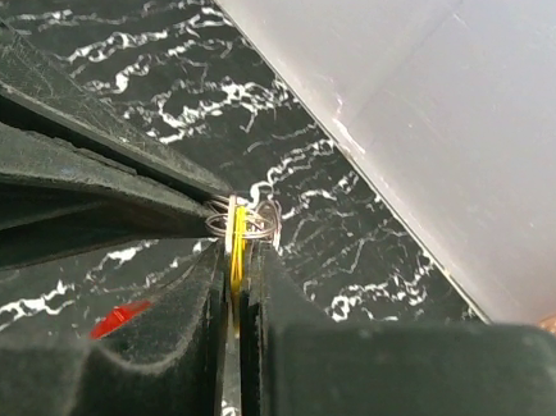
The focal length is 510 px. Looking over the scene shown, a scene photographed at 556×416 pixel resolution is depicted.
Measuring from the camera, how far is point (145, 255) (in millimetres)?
524

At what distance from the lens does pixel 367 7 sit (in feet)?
2.14

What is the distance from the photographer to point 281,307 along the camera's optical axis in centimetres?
9.2

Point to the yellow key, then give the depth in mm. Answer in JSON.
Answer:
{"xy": [238, 229], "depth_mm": 122}

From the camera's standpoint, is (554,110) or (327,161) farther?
(327,161)

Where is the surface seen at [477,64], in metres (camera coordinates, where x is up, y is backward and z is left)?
(0.168, -0.589, -0.233)

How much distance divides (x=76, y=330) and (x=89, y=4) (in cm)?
45.1

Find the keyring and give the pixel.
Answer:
(263, 220)

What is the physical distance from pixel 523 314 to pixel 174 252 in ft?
1.52

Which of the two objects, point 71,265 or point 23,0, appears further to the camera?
point 23,0

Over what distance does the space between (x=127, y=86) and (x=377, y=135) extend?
1.139 ft

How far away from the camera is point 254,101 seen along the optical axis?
71.0 cm

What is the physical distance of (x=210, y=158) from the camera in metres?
0.63

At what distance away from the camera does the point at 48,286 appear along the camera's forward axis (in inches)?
18.41

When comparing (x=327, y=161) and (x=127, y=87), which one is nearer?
(x=127, y=87)

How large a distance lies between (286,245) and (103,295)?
0.22m

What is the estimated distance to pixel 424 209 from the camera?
712 millimetres

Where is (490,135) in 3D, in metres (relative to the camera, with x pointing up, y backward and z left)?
(0.089, -0.612, -0.257)

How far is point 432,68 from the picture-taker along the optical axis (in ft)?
2.06
